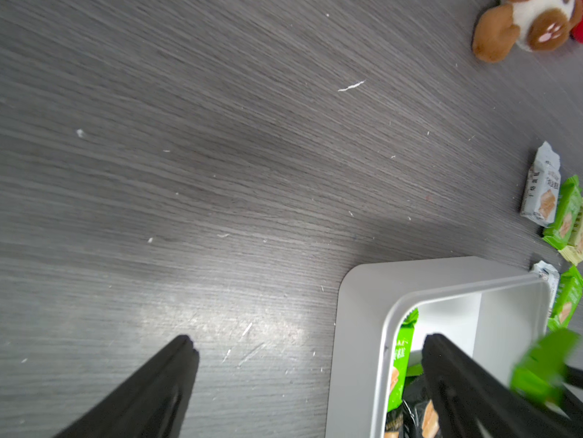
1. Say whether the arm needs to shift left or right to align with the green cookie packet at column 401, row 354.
right
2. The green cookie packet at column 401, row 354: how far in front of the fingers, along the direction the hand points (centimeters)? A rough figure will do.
6cm
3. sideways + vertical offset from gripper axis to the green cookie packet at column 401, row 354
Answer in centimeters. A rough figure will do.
7cm to the right, then 8cm down
